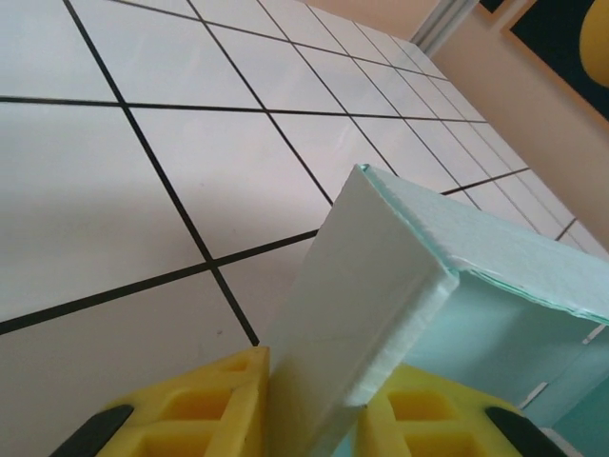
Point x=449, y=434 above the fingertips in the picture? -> No.
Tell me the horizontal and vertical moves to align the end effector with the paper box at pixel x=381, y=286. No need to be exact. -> 1 centimetre to the right and 3 centimetres up.
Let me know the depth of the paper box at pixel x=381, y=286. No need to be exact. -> ~7 centimetres.
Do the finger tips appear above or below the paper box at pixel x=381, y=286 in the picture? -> The finger tips appear below the paper box at pixel x=381, y=286 in the picture.
